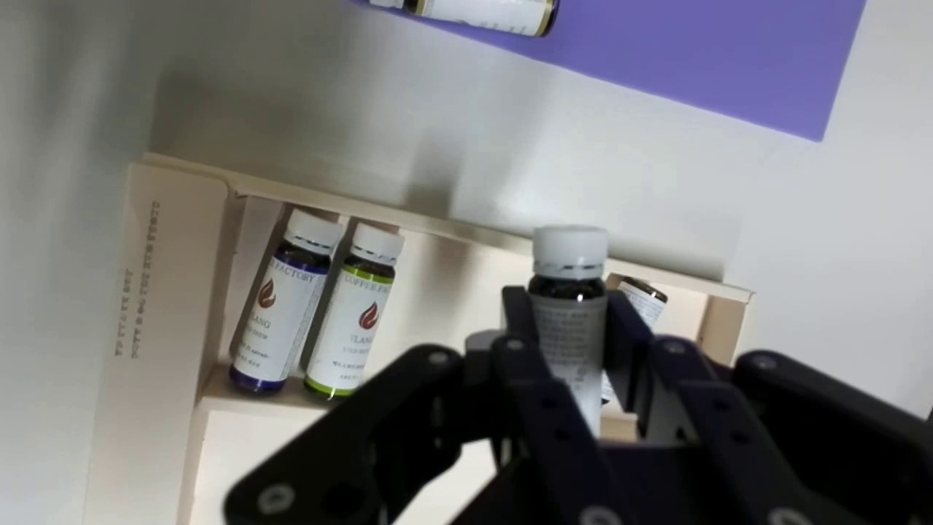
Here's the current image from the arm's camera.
toward the white-capped bottle at (570, 328), the camera-relative depth direction for the green-based bottle at (353, 320): closer
Horizontal move in the image needed to bring the green-based bottle at (353, 320) to the tray at (154, 291): left.
Horizontal move in the image needed to bring the green-based bottle at (353, 320) to the white-capped bottle at (570, 328): right.
To place the white-capped bottle at (570, 328) at the blue-based bottle at (281, 314), the robot would have to move it horizontally to the left in the image.
